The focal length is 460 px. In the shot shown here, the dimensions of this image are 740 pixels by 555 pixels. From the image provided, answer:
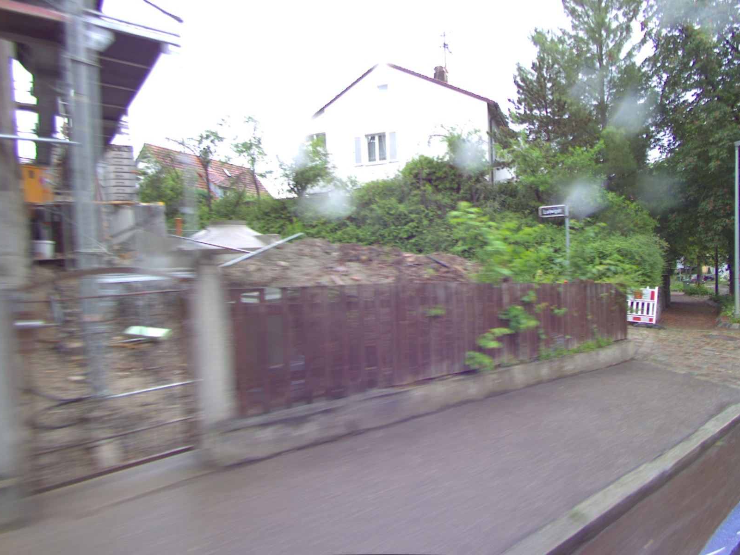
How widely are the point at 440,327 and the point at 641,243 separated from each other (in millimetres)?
11072

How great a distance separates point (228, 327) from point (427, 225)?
515 inches

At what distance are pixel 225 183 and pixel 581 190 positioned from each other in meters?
14.2

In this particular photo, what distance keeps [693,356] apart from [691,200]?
1016 centimetres

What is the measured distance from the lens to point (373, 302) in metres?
3.98

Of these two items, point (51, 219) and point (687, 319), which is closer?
point (51, 219)

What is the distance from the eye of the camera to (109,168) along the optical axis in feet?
65.1

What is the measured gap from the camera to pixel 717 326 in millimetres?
12569

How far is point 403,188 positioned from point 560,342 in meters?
12.0

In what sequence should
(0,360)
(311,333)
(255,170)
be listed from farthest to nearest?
(255,170) → (311,333) → (0,360)

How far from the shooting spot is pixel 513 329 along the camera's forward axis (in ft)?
15.5

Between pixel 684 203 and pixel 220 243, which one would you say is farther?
pixel 684 203

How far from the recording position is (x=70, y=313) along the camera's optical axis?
293cm

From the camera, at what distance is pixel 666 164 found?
17485 mm

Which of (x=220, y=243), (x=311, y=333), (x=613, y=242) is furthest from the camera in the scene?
(x=613, y=242)

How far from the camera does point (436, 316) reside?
4492 millimetres

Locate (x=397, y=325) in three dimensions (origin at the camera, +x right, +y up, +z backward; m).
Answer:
(0.26, -0.42, -4.18)

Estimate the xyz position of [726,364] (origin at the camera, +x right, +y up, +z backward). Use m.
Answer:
(5.80, -1.37, -7.27)

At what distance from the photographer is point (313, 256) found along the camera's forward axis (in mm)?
7933

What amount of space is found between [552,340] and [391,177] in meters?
11.5

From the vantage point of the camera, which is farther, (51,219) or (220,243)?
(51,219)

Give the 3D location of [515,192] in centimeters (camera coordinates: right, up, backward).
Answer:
(538, 302, -1671)

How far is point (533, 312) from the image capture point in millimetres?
5280
